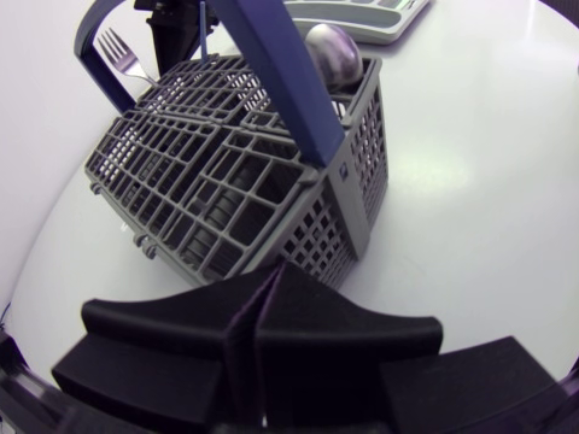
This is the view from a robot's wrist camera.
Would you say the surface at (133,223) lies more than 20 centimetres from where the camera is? No.
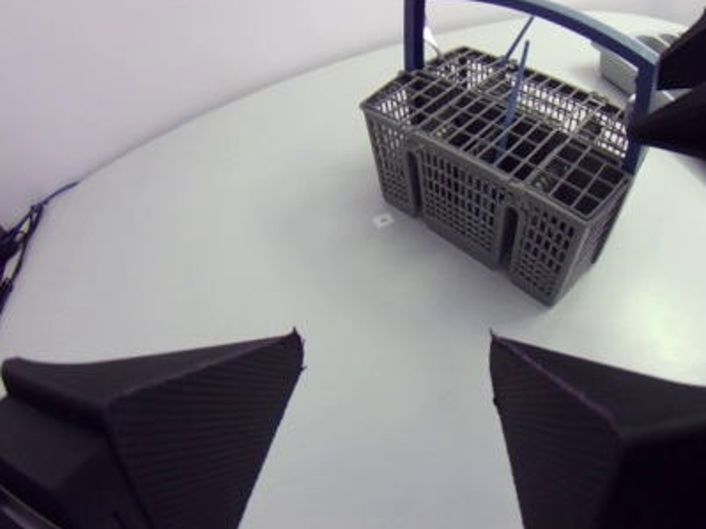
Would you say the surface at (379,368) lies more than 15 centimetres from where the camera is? Yes.
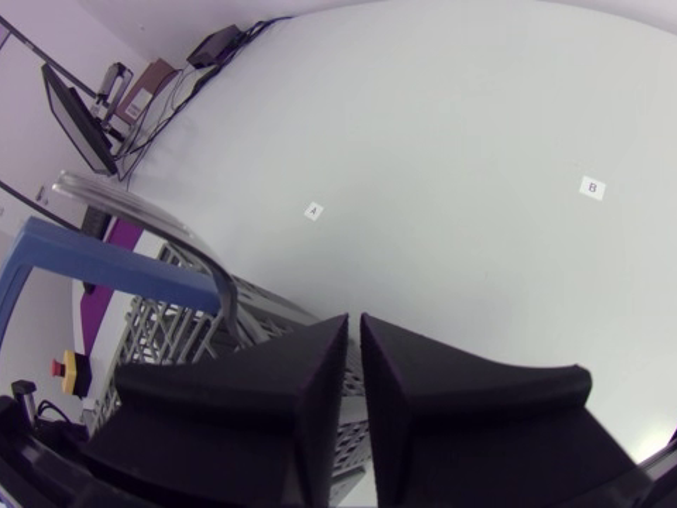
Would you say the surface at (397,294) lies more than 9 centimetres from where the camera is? Yes.
